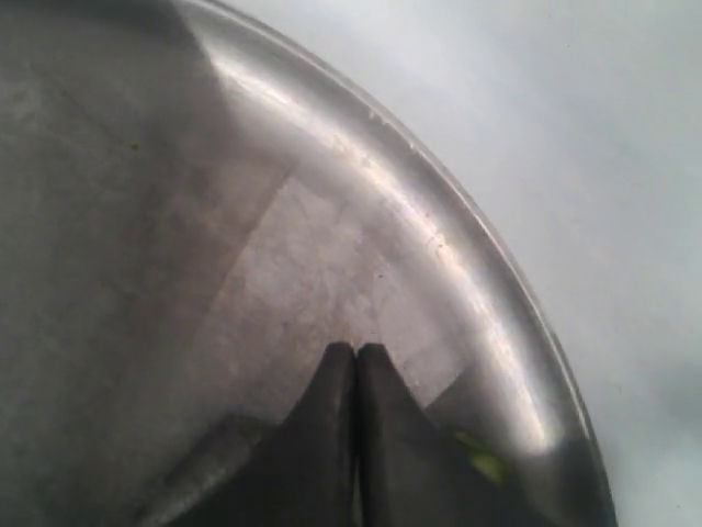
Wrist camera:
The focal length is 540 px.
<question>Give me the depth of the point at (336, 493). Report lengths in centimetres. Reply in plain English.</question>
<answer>Along the camera's viewing axis, the point at (336, 493) is 6.5cm out.</answer>
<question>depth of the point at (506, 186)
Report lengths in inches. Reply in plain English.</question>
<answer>Measured from the camera, the point at (506, 186) is 7.6in away.</answer>
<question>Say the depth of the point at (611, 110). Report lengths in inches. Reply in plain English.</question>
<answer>In this image, the depth of the point at (611, 110) is roughly 9.8in.</answer>
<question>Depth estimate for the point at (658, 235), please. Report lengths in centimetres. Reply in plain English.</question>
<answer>From where the picture was taken, the point at (658, 235) is about 22.6cm away.</answer>
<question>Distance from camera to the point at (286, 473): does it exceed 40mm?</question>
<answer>yep</answer>
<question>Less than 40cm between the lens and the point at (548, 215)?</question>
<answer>yep</answer>
